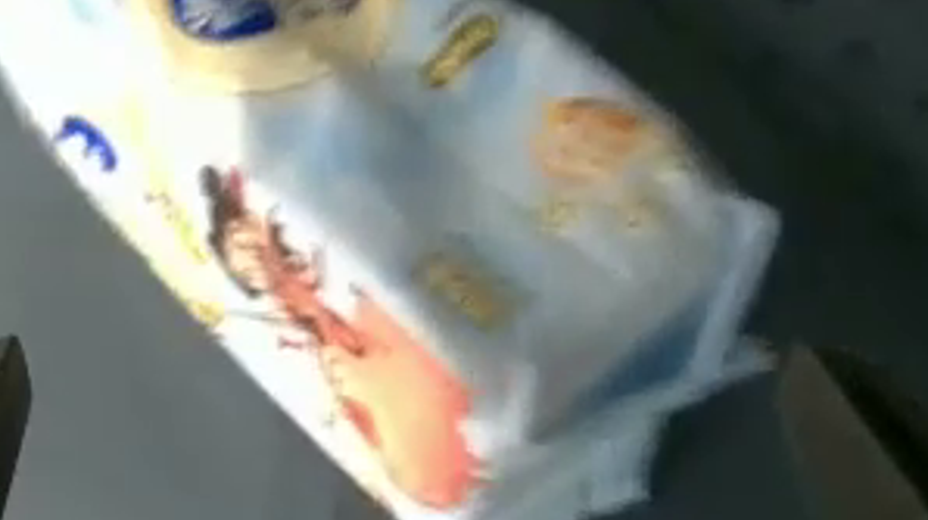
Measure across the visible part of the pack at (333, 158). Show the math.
Real span ≈ 10.4 cm
Edges: (171, 290), (522, 6)
Span in the image = √((522 - 171)² + (290 - 6)²) = 452 px
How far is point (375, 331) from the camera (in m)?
0.193
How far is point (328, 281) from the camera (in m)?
0.195
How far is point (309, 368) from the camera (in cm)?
22.7
